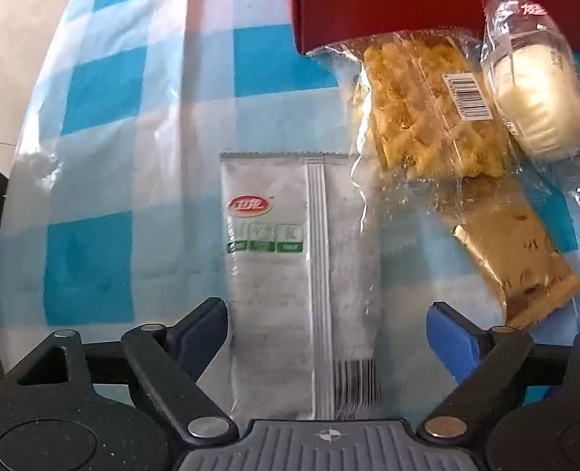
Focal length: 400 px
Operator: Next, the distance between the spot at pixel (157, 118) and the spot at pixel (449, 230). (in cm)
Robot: 15.8 cm
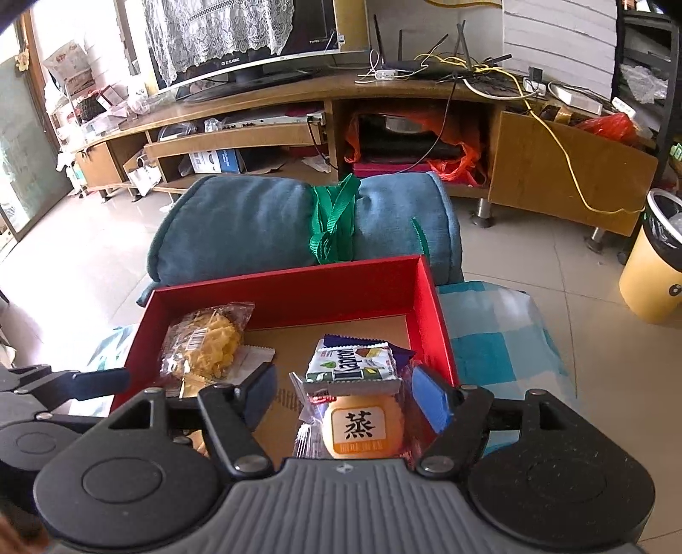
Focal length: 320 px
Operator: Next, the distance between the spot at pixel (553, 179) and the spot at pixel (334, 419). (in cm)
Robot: 69.3 cm
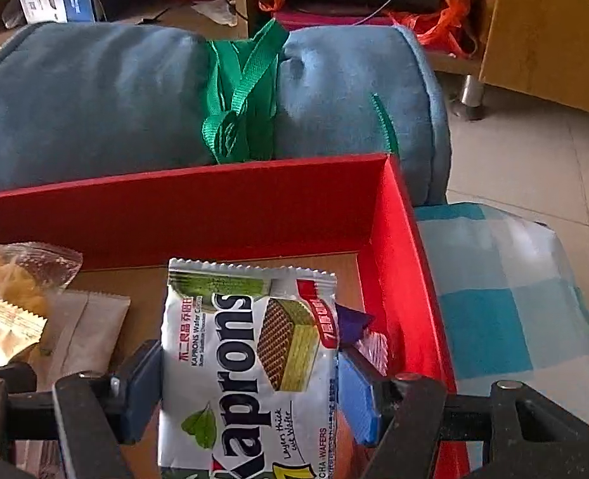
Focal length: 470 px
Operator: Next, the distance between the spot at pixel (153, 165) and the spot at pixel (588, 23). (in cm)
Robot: 62.3 cm
